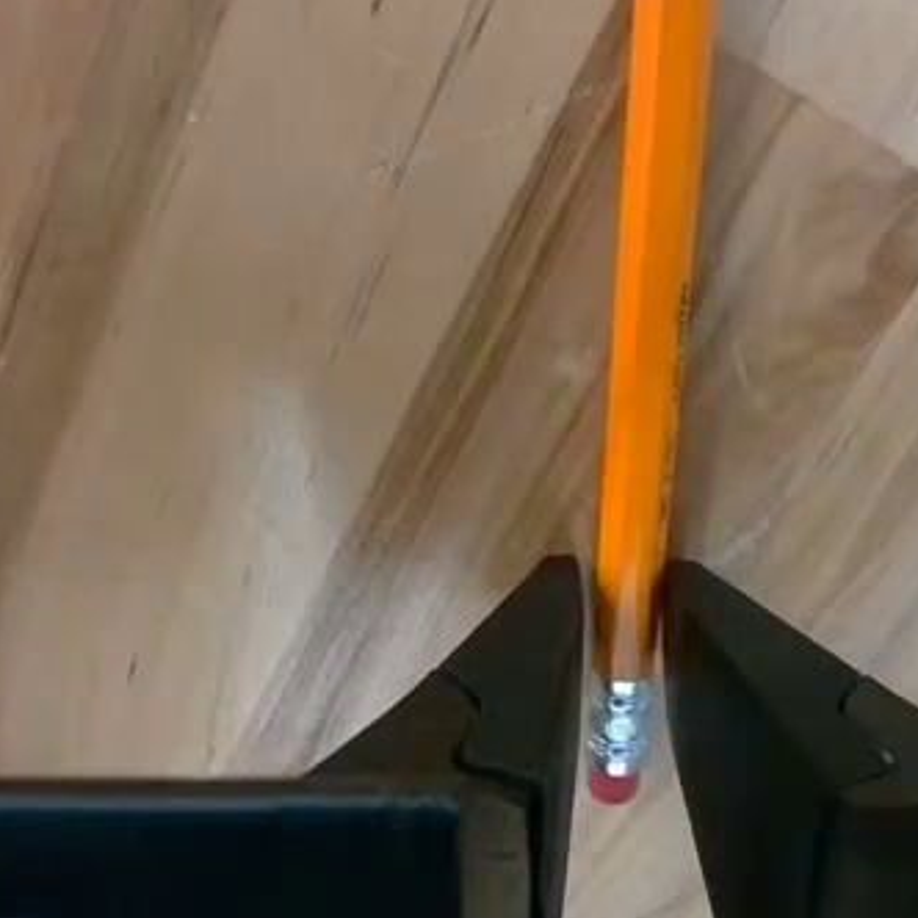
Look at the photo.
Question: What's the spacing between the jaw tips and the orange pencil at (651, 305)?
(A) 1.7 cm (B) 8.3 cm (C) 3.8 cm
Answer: (C) 3.8 cm

